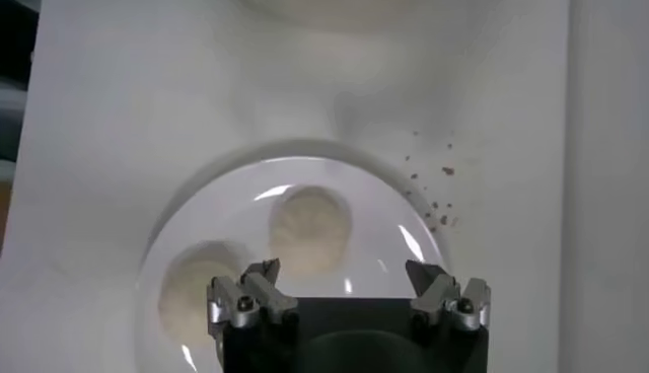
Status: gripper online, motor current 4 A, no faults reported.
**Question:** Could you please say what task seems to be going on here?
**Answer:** The gripper seems to be handling round, pale food items at a plate.

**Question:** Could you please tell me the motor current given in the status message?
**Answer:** 4 A

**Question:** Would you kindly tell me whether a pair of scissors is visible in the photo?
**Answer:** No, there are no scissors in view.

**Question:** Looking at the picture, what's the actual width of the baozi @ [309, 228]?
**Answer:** About 8.4 cm

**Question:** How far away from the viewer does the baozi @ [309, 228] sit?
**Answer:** About 35.2 cm

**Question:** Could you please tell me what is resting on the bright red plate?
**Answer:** The plate is white; it holds round, pale bun-like items.

